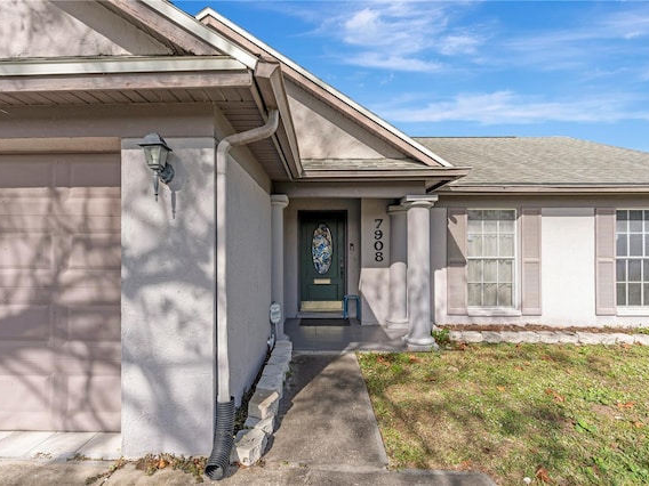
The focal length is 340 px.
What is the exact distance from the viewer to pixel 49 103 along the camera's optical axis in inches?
109

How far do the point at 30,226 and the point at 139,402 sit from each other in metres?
1.94

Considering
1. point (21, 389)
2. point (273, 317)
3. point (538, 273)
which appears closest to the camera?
point (21, 389)

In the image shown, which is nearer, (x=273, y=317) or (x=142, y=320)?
(x=142, y=320)

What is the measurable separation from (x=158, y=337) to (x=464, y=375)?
4055mm

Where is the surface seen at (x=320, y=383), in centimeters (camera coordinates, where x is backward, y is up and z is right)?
(-453, -187, -5)

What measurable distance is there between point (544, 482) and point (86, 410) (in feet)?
13.1

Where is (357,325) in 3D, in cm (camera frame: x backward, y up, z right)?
(-740, -180, 71)

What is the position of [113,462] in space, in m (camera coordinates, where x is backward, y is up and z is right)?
(-2.78, -1.80, -1.72)

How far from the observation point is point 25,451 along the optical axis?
9.52 ft

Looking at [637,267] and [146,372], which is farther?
[637,267]

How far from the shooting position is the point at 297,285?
26.4 ft

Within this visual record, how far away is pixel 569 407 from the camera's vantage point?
3.96 metres

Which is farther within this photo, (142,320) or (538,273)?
(538,273)

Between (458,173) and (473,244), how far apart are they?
233 cm

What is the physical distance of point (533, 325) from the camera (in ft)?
23.3

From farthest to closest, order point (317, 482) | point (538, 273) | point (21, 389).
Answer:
point (538, 273) > point (21, 389) > point (317, 482)

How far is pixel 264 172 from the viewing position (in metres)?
5.12

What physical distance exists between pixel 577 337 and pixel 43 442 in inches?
316

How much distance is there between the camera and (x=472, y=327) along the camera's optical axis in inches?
275

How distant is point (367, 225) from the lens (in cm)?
745

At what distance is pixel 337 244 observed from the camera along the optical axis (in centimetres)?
836

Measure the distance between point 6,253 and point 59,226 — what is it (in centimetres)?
58
